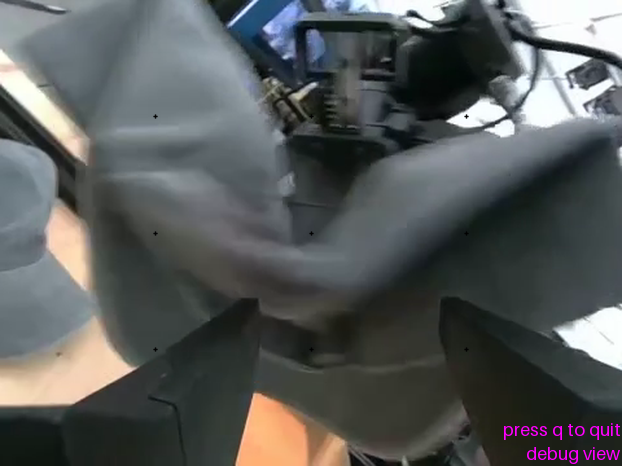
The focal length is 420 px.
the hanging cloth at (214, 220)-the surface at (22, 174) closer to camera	the hanging cloth at (214, 220)
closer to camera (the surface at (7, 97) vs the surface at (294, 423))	the surface at (7, 97)
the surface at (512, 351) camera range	74 millimetres
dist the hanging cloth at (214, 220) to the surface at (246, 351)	44 millimetres
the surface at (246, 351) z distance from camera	91 millimetres
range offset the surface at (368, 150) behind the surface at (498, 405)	141 millimetres
